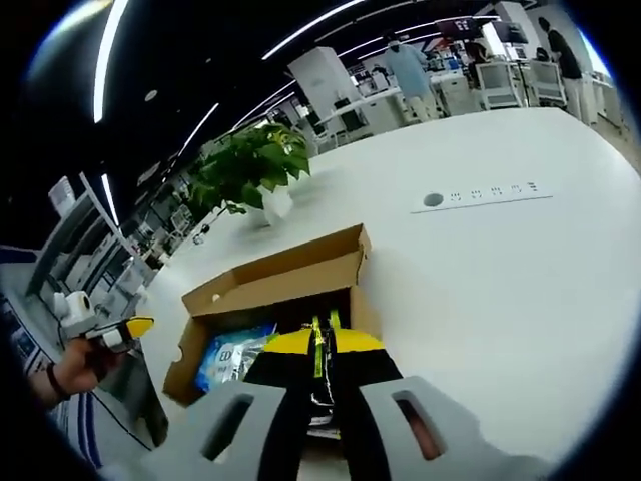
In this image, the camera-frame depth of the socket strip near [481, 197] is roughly 28.7 cm.
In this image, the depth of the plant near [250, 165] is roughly 50.0 cm.
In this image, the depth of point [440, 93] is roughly 187.1 cm.
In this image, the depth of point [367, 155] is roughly 69.3 cm.
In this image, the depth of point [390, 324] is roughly 23.0 cm.
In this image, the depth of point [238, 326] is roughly 27.5 cm.
